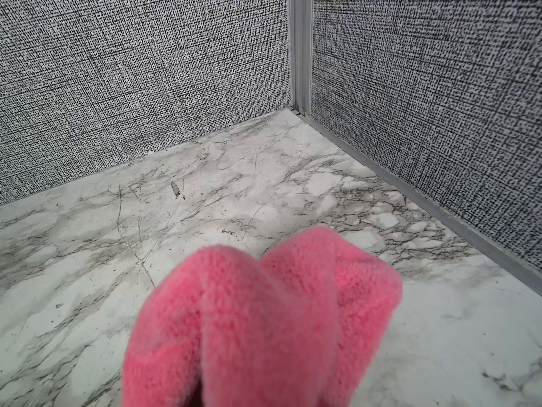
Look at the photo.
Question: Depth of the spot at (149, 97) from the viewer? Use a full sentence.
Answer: The camera's distance to the spot at (149, 97) comes out to 42 cm.

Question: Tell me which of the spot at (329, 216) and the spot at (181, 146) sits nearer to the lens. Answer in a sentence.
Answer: Between the spot at (181, 146) and the spot at (329, 216), the nearer to the camera turns out to be the spot at (329, 216).

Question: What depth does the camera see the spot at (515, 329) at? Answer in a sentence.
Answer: In this image, the depth of the spot at (515, 329) is roughly 21 cm.

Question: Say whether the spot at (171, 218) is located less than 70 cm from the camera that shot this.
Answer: yes

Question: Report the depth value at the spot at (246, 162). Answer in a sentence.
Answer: The camera sees the spot at (246, 162) at a depth of 42 cm.

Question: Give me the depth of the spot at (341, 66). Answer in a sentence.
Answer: From the viewpoint of this photo, the spot at (341, 66) is 45 cm away.

